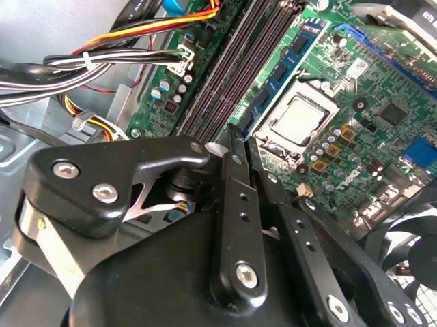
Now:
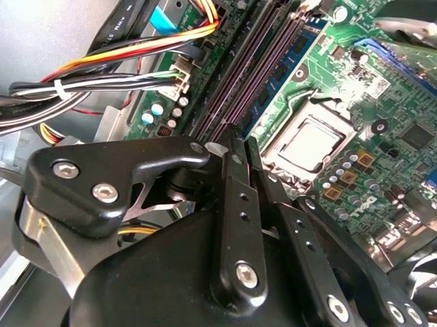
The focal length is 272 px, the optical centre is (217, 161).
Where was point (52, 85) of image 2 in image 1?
[81, 56]
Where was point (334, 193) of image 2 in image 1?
[320, 165]
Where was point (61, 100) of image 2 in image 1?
[87, 70]
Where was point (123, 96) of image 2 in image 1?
[134, 75]
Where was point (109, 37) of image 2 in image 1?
[129, 16]
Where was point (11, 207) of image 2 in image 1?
hidden
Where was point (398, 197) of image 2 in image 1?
[377, 169]
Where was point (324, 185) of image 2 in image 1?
[312, 158]
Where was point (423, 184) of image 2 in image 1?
[400, 158]
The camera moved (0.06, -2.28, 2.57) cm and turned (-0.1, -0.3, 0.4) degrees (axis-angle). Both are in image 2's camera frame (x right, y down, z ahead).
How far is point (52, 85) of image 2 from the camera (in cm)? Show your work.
In image 1: (81, 56)
Lens distortion: small
With the camera's turn undone = (81, 56) rotated by (0.1, 0.3, -0.4) degrees = (82, 57)
Disparity in x = 82 - 52 = 30 px
Pixels from centre = 82 - 217 = -135 px
Depth = (focal length * move right - pixels from centre * move ahead) / disparity = (272 * 0.06 - (-135) * 2.57) / 30 = (16.32 - (-346.95)) / 30 = 363.27 / 30 = 12.1 cm
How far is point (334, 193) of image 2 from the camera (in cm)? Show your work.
In image 1: (320, 165)
Lens distortion: small
With the camera's turn undone = (320, 165) rotated by (0.1, 0.3, -0.4) degrees = (322, 164)
Disparity in y = 164 - 193 = -29 px
Pixels from centre = 164 - 161 = 3 px
Depth = (focal length * move down - pixels from centre * move ahead) / disparity = (272 * (-2.28) - 3 * 2.57) / (-29) = (-620.16 - 7.71) / (-29) = -627.87 / (-29) = 21.7 cm
